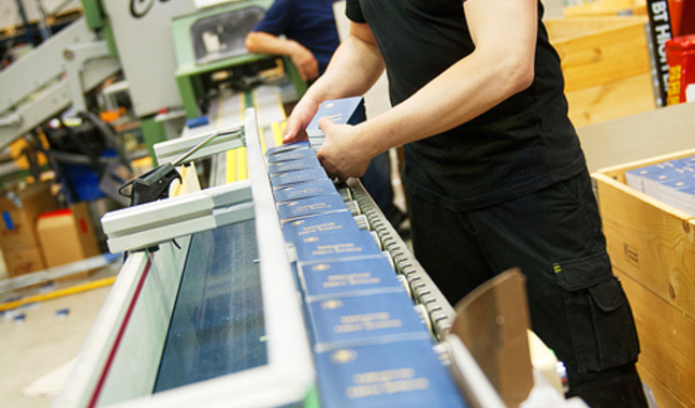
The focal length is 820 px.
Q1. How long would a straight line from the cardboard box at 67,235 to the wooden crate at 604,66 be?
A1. ~3.15 m

